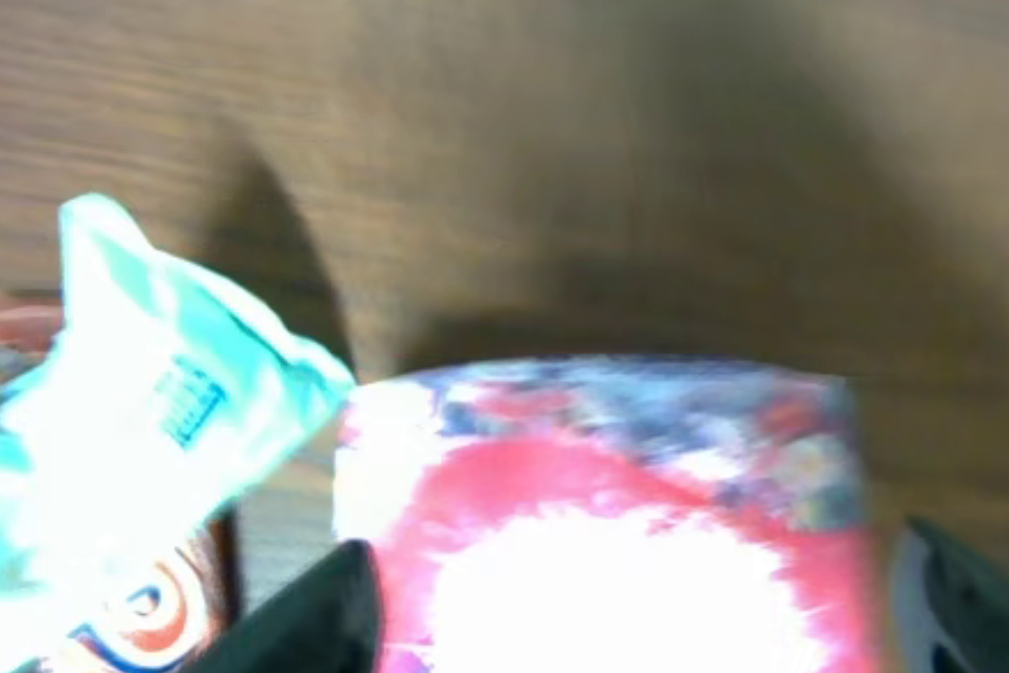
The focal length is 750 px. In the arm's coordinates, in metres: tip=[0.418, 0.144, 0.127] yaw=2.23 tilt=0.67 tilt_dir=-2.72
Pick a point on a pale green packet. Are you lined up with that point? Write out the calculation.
Pale green packet: pixel (65, 476)
Where the gripper would land if it went straight down: (537, 534)
Gap right in the picture ≈ -0.107 m
Gap up in the picture ≈ 0.014 m
Picture right, in the arm's axes = (cos(yaw), sin(yaw)) = (cos(2.23), sin(2.23)) = (-0.612, 0.790)
Picture up, in the arm's axes = (-sin(yaw), cos(yaw)) = (-0.790, -0.612)
Move = gap right × picture right + gap up × picture up = -0.107 × (-0.612, 0.790) + 0.014 × (-0.790, -0.612) = (0.054, -0.093) m
Target = tip + move = (0.418, 0.144) + (0.054, -0.093) = (0.472, 0.051) m
Distance to move = √(0.054² + (-0.093)²) = 0.108 m
Lined up (within 0.02 m)? 0.108 ≥ 0.02, so no
